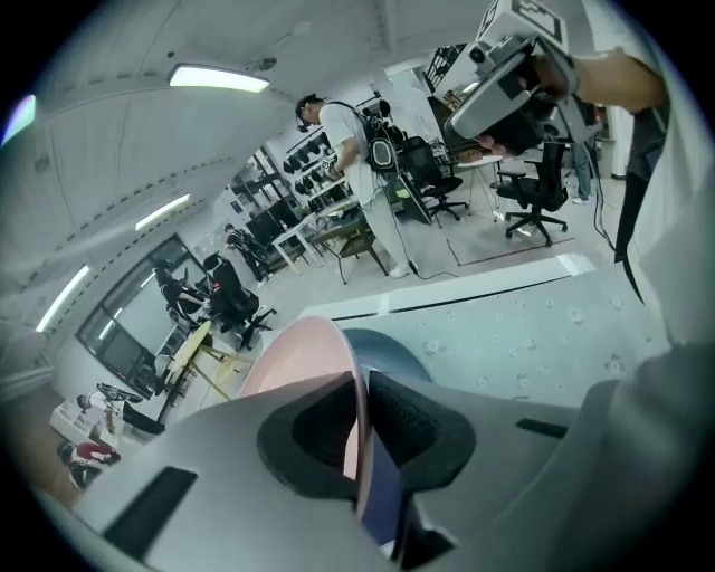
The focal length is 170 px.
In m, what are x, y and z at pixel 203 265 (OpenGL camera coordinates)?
(-1.707, 0.249, -1.444)

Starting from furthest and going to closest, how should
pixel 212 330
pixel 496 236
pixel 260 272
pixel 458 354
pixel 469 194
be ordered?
pixel 260 272 > pixel 469 194 > pixel 212 330 > pixel 496 236 > pixel 458 354

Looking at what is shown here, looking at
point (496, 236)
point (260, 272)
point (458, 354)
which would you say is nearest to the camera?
point (458, 354)

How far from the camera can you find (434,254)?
1696 millimetres

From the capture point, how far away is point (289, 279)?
3106 mm

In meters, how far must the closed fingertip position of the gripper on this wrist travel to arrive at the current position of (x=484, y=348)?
0.15

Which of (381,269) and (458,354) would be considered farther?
(381,269)

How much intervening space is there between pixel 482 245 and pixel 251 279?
521.9cm

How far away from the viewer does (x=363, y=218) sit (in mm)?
1447

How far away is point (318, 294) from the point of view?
2196 mm

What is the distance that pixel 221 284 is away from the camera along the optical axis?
5.203 ft

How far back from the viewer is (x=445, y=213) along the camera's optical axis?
217.5 cm

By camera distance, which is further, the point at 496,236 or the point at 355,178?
the point at 496,236

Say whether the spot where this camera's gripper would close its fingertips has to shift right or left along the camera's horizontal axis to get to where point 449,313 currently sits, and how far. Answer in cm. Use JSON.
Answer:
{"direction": "right", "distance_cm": 12.2}

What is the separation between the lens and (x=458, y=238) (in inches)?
65.76

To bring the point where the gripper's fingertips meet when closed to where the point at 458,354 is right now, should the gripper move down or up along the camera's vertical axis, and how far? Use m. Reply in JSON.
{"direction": "down", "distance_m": 0.028}

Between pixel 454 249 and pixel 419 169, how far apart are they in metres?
1.34

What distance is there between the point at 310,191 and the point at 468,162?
8.389 feet

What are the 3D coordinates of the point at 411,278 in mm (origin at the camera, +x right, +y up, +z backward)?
(497, 91, -1597)

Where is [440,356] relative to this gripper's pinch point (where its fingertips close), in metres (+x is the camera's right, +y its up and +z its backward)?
(0.092, -0.033, -0.081)

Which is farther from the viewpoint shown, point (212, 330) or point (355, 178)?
point (212, 330)

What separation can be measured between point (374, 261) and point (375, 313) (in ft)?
6.14

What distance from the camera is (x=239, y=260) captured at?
13.352ft

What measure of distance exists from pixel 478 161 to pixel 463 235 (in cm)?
85.5

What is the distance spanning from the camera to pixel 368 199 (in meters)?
1.19

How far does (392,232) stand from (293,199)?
209.8 cm

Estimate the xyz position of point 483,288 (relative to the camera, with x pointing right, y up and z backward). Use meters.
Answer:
(0.187, -0.001, -0.224)
